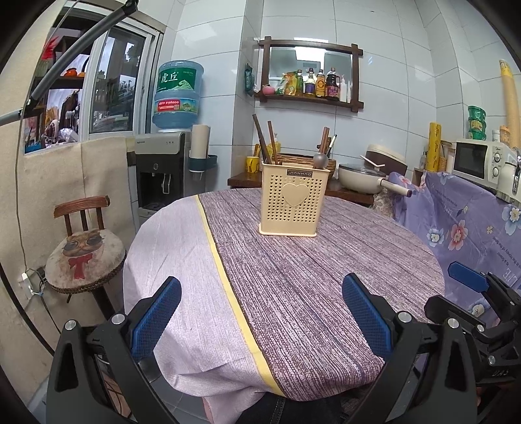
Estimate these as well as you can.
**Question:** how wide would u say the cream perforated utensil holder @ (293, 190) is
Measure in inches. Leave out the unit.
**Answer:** 5.2

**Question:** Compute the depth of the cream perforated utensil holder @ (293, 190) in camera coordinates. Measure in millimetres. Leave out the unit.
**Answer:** 405

